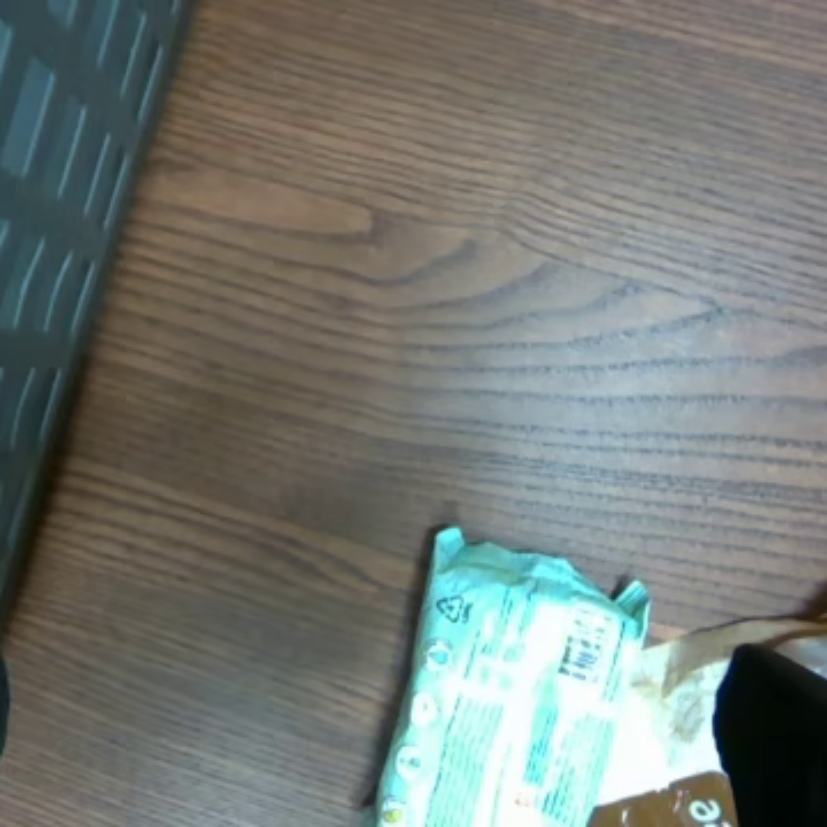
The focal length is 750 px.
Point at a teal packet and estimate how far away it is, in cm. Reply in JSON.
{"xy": [527, 646], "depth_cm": 25.7}
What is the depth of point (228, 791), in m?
0.290
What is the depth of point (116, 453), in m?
0.290
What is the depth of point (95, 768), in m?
0.294
